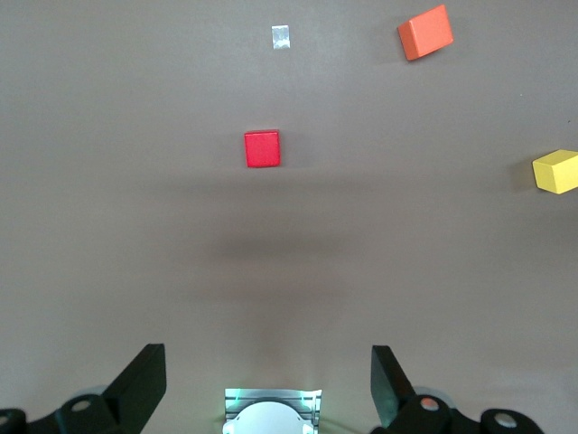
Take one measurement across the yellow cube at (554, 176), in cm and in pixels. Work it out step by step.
True size ≈ 6.9 cm
Opposite edges: (554, 151), (554, 193)
Size in pixels = 193 − 151 = 42 px
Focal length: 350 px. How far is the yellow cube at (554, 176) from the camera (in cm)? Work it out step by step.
Distance = focal length × true size ÷ size in pixels = 350 × 6.9 ÷ 42 = 57.5 cm
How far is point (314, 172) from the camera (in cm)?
57.0
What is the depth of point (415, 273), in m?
0.634
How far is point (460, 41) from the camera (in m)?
0.511
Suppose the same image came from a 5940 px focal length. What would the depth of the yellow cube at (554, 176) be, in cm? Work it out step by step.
Distance = focal length × true size ÷ size in pixels = 5940 × 6.9 ÷ 42 = 975.9 cm
